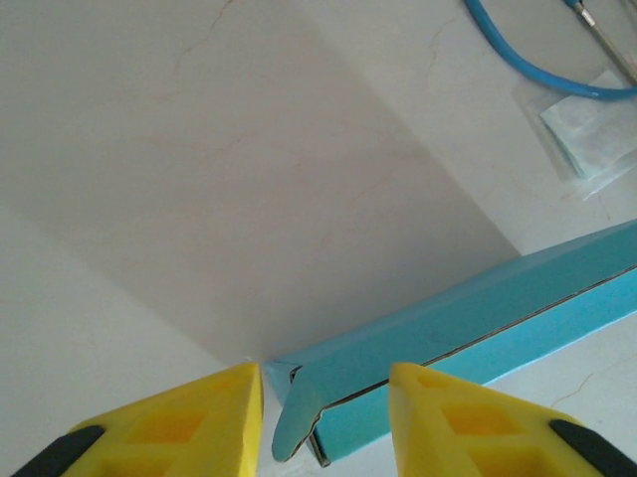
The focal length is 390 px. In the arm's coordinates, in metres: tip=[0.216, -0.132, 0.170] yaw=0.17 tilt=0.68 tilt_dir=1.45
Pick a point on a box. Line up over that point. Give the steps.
Box: pixel (535, 303)
Going straight down, the gripper lands at: (269, 344)
Offset right in the picture: about 0.100 m
Offset up in the picture: about 0.019 m
Picture right, in the arm's axes = (cos(yaw), sin(yaw)) = (cos(0.17), sin(0.17)) = (0.986, 0.169)
Picture up, in the arm's axes = (-sin(yaw), cos(yaw)) = (-0.169, 0.986)
Move = offset right * picture right + offset up * picture up = 0.100 * (0.986, 0.169) + 0.019 * (-0.169, 0.986) = (0.095, 0.036) m
Target = tip + move = (0.216, -0.132) + (0.095, 0.036) = (0.311, -0.096) m
Distance to move = sqrt(0.095^2 + 0.036^2) = 0.102 m
Lined up before moving (within 0.02 m)? 0.102 >= 0.02, so no
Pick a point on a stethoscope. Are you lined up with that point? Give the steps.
Stethoscope: pixel (575, 88)
Going straight down, the gripper lands at: (269, 344)
Offset right in the picture: about 0.241 m
Offset up in the picture: about 0.193 m
Picture right, in the arm's axes = (cos(yaw), sin(yaw)) = (cos(0.17), sin(0.17)) = (0.986, 0.169)
Picture up, in the arm's axes = (-sin(yaw), cos(yaw)) = (-0.169, 0.986)
Move = offset right * picture right + offset up * picture up = 0.241 * (0.986, 0.169) + 0.193 * (-0.169, 0.986) = (0.205, 0.231) m
Target = tip + move = (0.216, -0.132) + (0.205, 0.231) = (0.421, 0.099) m
Distance to move = sqrt(0.205^2 + 0.231^2) = 0.309 m
Lined up (within 0.02 m)? 0.309 >= 0.02, so no
